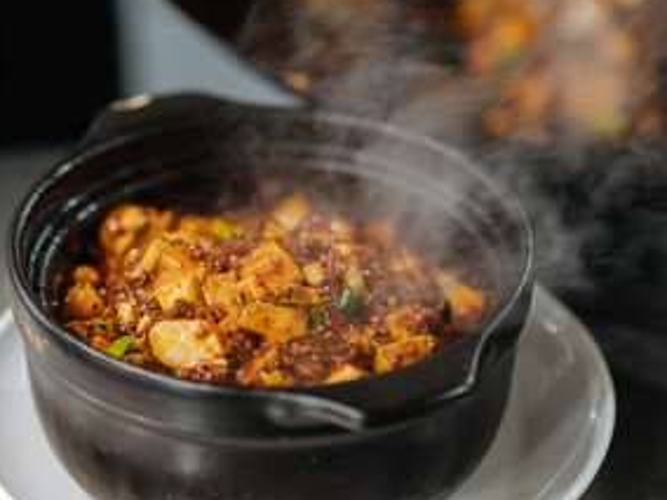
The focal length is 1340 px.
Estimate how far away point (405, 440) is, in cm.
42.6
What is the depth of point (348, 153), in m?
0.57
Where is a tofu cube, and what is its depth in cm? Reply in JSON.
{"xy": [186, 343], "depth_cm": 46.9}
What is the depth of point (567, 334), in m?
0.57
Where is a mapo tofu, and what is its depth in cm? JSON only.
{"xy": [261, 294], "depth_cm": 49.4}
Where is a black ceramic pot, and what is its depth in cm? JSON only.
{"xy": [252, 430], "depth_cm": 41.2}
